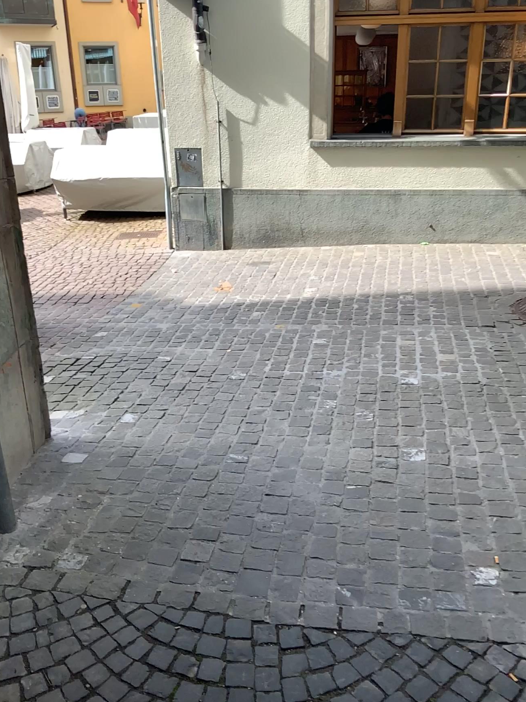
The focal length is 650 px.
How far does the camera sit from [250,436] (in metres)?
3.23

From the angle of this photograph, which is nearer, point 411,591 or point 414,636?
point 414,636

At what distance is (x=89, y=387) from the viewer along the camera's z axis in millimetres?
3883

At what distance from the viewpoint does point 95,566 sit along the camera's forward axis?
7.48 ft

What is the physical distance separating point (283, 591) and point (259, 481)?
2.28 feet

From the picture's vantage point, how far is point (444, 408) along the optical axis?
3.44 m

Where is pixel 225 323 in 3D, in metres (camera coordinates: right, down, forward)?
(-0.28, -0.21, 4.91)

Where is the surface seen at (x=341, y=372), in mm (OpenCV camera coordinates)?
(483, 130, 3973)

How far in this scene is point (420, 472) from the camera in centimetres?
285

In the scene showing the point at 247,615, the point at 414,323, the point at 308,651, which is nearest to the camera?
the point at 308,651

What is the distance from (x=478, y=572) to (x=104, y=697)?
4.16 feet

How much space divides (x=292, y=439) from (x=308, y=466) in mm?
268

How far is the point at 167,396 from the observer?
3.69 m

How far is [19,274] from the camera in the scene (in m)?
3.02

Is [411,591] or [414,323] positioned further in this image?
[414,323]

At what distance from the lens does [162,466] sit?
2956mm

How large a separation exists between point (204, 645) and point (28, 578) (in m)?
0.68

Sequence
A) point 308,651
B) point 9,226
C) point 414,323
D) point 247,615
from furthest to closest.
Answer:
point 414,323 → point 9,226 → point 247,615 → point 308,651

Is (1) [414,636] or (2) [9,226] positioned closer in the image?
(1) [414,636]

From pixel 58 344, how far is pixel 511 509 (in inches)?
132

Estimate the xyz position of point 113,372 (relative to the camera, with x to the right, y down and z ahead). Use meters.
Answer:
(-0.94, 0.13, 4.09)

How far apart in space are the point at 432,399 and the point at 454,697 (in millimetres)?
1944

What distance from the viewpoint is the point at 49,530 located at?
97.2 inches
